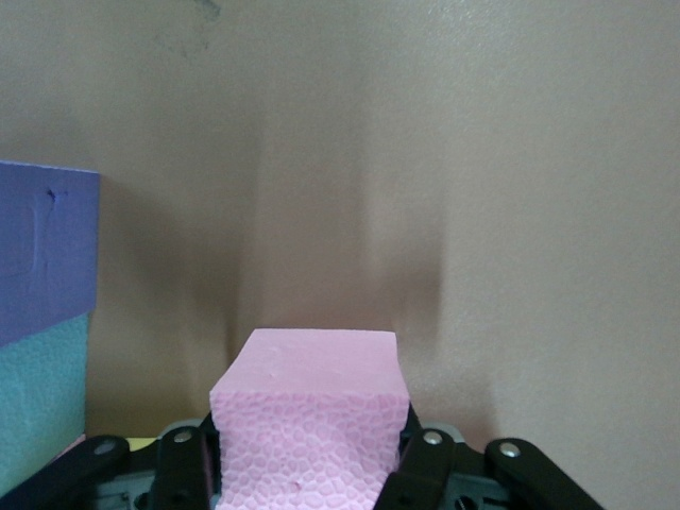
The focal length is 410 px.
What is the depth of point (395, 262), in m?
0.170
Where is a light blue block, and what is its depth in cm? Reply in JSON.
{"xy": [40, 366], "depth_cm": 15.4}
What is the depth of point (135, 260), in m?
0.176
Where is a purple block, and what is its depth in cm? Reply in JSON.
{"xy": [48, 204], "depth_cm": 14.5}
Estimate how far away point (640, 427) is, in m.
0.174
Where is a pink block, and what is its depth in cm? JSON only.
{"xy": [310, 403], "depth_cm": 12.8}
